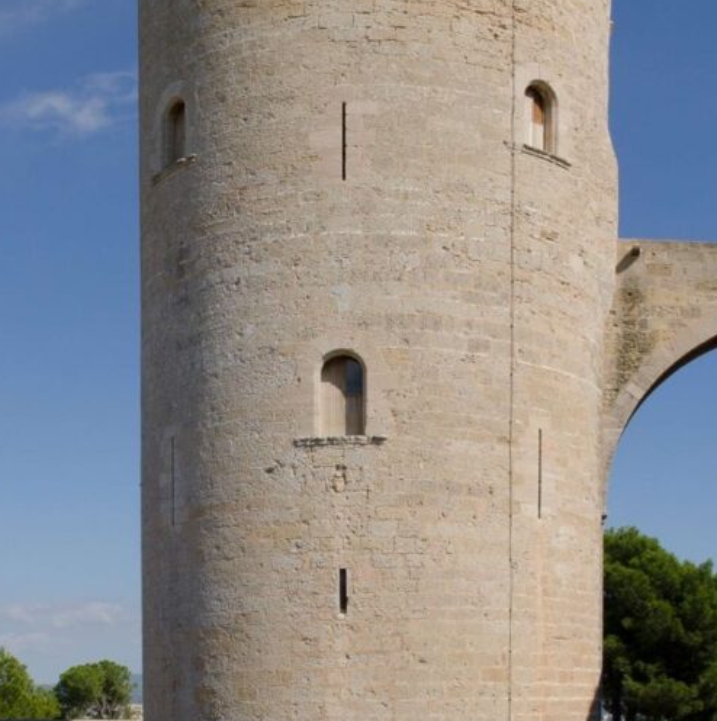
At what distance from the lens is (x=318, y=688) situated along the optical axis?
1709cm

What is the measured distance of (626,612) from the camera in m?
42.7

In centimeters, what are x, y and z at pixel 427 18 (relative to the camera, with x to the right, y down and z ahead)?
(71, -354, 1802)

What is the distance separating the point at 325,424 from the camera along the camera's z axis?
17.6 m

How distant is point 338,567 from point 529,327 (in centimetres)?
325

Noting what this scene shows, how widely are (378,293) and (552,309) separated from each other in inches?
83.2

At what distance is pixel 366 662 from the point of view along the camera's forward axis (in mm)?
17096

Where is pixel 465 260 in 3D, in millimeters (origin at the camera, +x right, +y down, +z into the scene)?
(1089, -1023, 17932)

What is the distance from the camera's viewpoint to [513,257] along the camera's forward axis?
18.2 metres

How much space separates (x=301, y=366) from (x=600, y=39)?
18.3 feet

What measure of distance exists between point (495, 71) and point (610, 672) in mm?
26841

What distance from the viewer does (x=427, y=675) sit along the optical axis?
17139 millimetres

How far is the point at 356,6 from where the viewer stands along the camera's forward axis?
1793cm

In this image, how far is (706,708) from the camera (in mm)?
42896

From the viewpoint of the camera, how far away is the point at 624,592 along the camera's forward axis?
42.5m

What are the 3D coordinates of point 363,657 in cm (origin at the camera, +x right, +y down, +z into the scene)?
(5, 285, 1709)

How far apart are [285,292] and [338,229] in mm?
832

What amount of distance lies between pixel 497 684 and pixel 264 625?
2.34m
